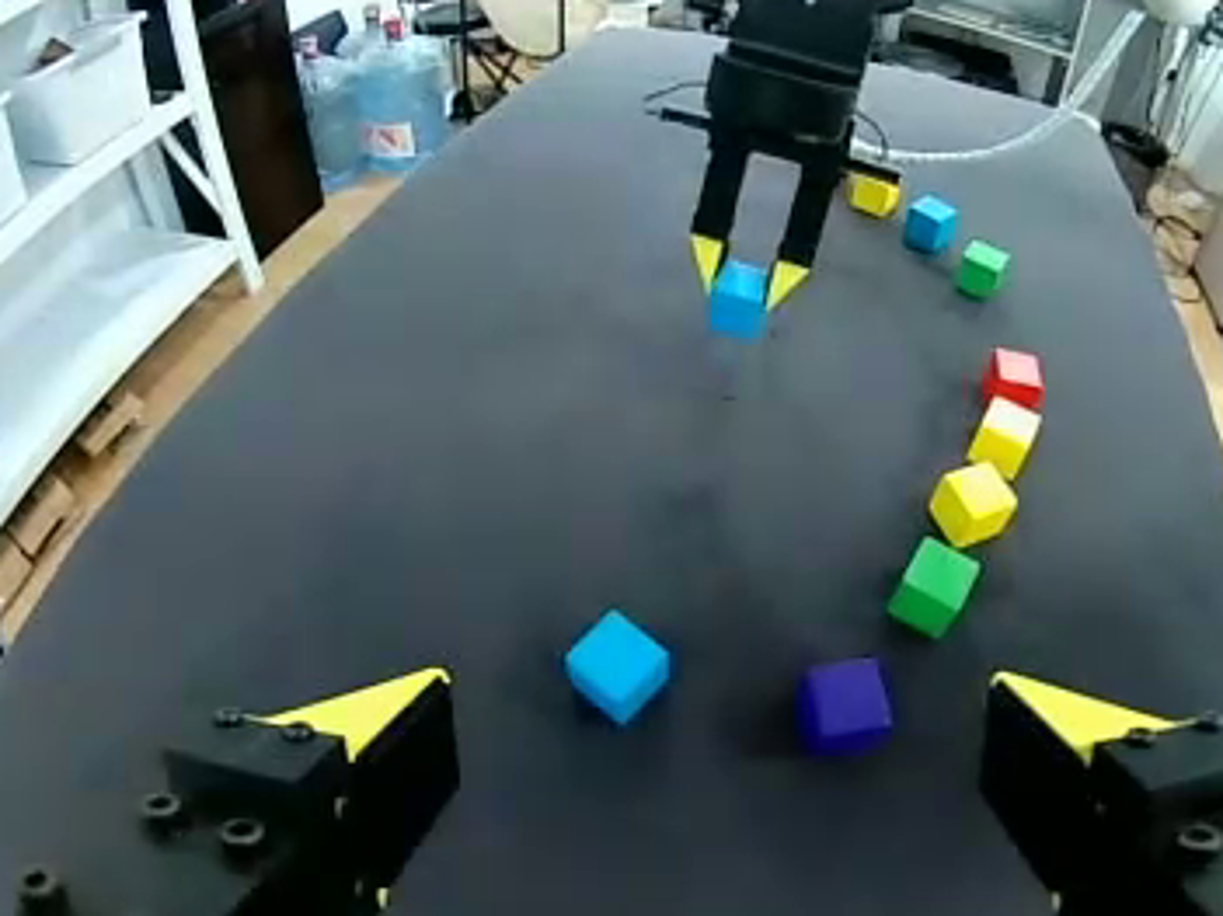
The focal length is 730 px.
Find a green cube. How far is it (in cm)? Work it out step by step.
Location: (935, 590)
Edges: (914, 628), (953, 550)
Span in pixels = √((953 - 914)² + (628 - 550)²) = 87 px
Physical span ≈ 4.0 cm
Depth = focal length × physical span / span in pixels = 730 × 4.0 / 87 = 33.6 cm
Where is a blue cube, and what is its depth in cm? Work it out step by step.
Location: (618, 663)
Edges: (582, 635), (650, 696)
Span in pixels = √((650 - 582)² + (696 - 635)²) = 91 px
Physical span ≈ 3.7 cm
Depth = focal length × physical span / span in pixels = 730 × 3.7 / 91 = 29.7 cm
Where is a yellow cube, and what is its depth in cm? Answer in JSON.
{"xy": [973, 503], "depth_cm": 35.0}
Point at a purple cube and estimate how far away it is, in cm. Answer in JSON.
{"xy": [841, 694], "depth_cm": 27.7}
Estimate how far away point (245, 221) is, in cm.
162.6
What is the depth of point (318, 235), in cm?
182.3
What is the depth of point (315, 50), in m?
1.80
